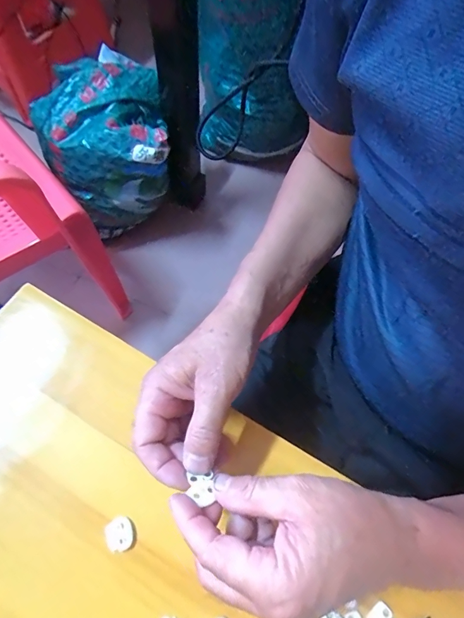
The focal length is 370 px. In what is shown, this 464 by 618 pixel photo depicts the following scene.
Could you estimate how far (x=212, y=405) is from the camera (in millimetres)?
256

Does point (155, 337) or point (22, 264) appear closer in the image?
point (22, 264)

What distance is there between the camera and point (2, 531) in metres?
0.28

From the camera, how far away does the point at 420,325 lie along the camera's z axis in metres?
0.28

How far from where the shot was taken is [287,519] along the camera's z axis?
0.713 ft

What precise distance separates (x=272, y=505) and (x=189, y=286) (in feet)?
2.77

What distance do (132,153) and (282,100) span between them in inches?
16.72

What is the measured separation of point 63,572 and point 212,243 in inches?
34.33

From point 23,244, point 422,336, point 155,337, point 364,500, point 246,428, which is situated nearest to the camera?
point 364,500

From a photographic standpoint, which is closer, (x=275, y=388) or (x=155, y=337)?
(x=275, y=388)

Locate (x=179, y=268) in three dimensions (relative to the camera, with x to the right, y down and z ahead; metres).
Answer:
(-0.143, -0.110, 1.014)

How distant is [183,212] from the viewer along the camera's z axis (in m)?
0.97

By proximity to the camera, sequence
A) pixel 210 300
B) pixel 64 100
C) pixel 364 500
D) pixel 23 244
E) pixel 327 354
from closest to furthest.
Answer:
pixel 364 500 → pixel 327 354 → pixel 23 244 → pixel 64 100 → pixel 210 300

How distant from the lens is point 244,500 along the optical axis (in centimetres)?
23.3

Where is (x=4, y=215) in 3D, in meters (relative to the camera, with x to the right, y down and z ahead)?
(-0.375, -0.154, 0.617)

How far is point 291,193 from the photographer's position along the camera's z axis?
14.16 inches

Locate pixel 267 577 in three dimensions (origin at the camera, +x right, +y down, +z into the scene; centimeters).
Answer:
(1.9, 14.1, 19.7)

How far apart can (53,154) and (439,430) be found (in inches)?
31.91

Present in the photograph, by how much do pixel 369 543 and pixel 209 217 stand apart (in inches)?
36.73

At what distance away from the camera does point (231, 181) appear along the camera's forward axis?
3.534 feet

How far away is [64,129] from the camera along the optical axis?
73.8 centimetres

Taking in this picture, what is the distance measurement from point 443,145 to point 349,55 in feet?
0.25
